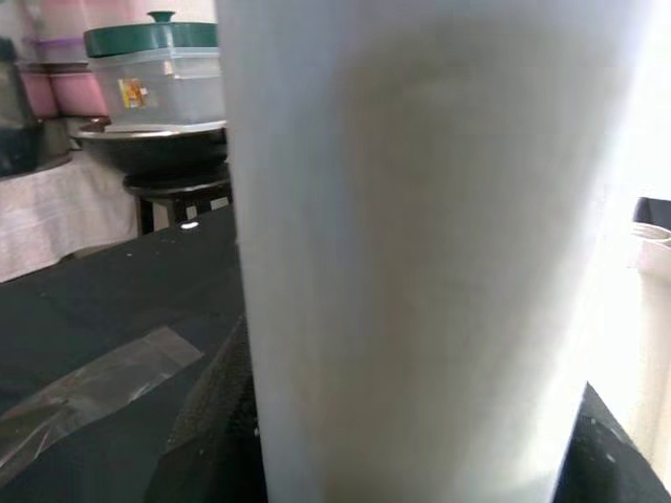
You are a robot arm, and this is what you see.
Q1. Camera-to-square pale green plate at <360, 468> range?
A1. not in the image

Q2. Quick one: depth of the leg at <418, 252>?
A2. ~5.2 cm

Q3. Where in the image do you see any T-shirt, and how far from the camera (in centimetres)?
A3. can't see any T-shirt

